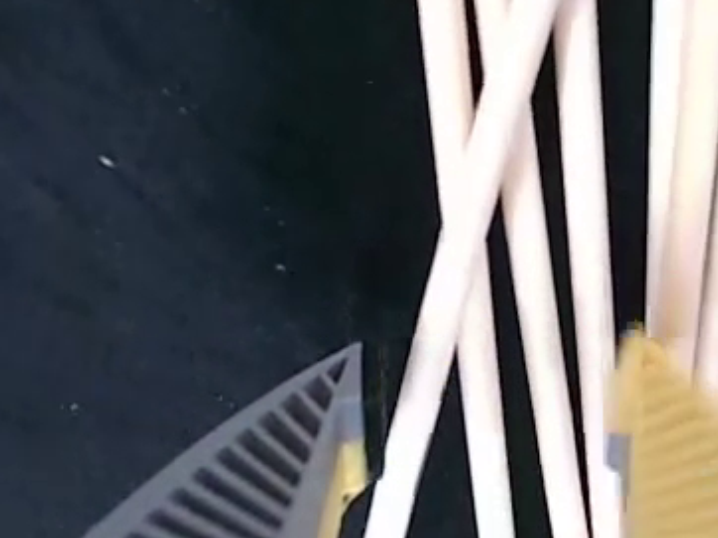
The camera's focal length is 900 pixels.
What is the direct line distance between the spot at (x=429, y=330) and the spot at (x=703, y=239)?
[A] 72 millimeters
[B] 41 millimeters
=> B
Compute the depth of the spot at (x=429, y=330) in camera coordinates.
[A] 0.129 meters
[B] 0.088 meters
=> A
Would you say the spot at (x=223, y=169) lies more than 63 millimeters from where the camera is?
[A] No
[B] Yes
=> B
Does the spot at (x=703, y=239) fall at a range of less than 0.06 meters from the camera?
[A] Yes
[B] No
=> B
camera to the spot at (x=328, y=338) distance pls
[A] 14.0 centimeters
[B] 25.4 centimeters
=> A
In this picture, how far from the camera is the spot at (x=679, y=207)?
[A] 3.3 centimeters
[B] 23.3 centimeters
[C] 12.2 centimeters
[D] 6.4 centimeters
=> C
